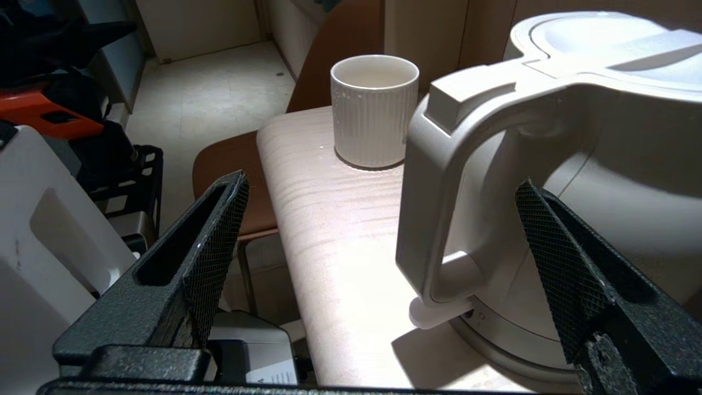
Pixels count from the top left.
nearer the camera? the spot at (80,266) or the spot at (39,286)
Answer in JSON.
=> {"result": "spot at (39,286)"}
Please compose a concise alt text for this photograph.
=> A robotic gripper is positioned before a white kettle and a cup on a light-coloured table.
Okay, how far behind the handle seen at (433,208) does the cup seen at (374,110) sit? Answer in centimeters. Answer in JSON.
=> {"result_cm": 22.3}
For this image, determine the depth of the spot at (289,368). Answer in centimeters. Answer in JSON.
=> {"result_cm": 76.2}
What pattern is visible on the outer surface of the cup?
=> Vertical ribbing.
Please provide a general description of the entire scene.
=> A white kettle and a pale ribbed cup stand on a light wood-grain table, with the dark jaws of a gripper in the foreground. A brown chair is beside the table, and a pale floor extends into the background. Black, orange and white equipment is partly visible on the left.
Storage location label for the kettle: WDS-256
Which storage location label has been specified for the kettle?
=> The specified storage location label for the kettle is WDS-256.
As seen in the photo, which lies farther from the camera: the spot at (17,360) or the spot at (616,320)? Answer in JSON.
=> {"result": "spot at (17,360)"}
